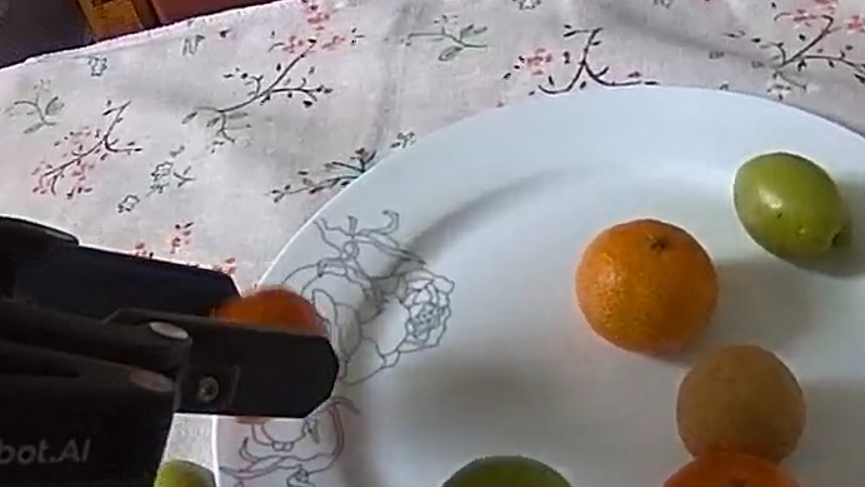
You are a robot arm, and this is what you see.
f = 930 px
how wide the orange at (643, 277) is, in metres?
Approximately 0.036 m
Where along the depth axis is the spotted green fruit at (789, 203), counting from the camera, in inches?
Approximately 9.1 in
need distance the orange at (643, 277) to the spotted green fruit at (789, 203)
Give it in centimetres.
Approximately 4.6 cm
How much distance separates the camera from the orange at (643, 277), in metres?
Approximately 0.222 m
